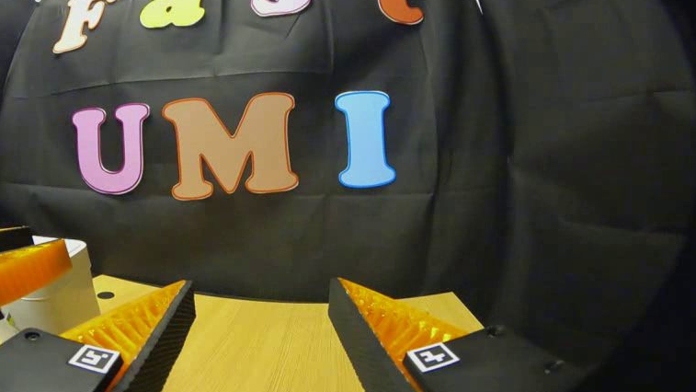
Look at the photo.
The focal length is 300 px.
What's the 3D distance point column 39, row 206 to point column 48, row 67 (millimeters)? Close to 547 millimeters.
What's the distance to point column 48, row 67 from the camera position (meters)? About 0.531 meters from the camera.
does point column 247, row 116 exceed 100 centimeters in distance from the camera no
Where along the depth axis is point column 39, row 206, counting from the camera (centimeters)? About 56.9 centimeters.
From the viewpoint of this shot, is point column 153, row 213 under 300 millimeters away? no
